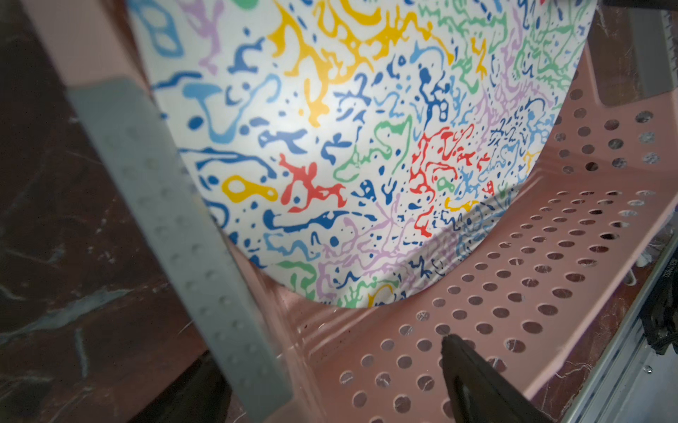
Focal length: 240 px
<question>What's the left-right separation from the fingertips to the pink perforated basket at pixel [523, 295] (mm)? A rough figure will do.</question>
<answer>right 108 millimeters</answer>
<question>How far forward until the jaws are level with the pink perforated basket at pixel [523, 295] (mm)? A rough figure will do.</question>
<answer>around 40 millimeters</answer>
